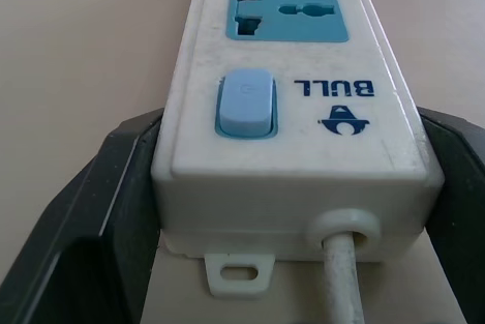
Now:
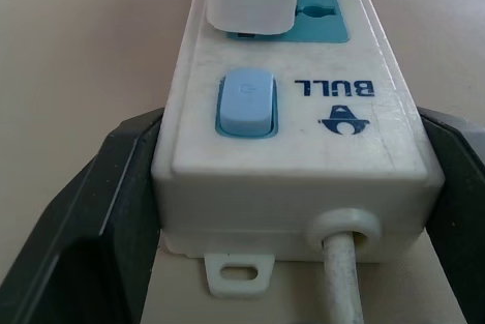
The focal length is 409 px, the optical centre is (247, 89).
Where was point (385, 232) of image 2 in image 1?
on the gripper
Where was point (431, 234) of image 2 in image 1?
on the gripper
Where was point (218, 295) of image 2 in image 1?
moved
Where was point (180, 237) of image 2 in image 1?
on the gripper
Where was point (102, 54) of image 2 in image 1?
hidden
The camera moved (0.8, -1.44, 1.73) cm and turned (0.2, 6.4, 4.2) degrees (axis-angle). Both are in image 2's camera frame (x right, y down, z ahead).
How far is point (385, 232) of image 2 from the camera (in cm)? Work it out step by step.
In image 1: it moves with the camera, so can't triangulate
Depth by eye ≈ 8.7 cm
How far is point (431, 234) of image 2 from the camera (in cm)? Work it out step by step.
In image 1: it moves with the camera, so can't triangulate
Depth by eye ≈ 8.5 cm
